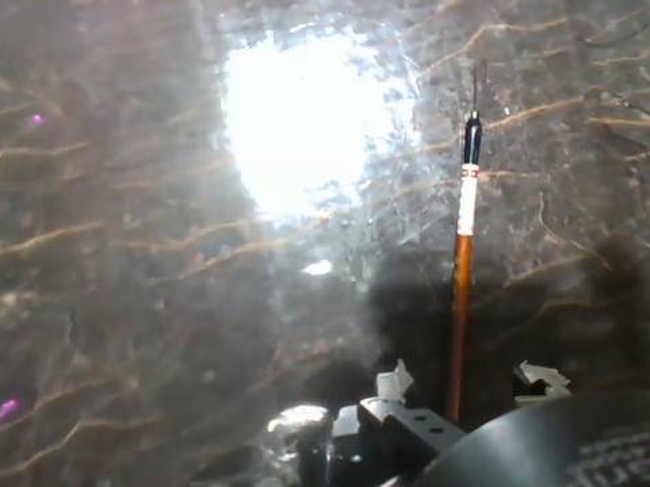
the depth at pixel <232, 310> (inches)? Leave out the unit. 13
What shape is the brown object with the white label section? Long, thin and straight
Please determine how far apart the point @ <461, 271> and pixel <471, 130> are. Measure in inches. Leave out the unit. 3
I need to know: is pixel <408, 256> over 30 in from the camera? No
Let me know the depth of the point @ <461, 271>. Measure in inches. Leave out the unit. 13
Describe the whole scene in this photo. A thin brown stick-like object with a white label section and a dark end lies on a dark, shiny surface patterned with tan, vein-like lines. A bright patch of light reflects off the surface. Parts of a dark gripper with pale, torn-looking material on its tips are at the bottom edge.
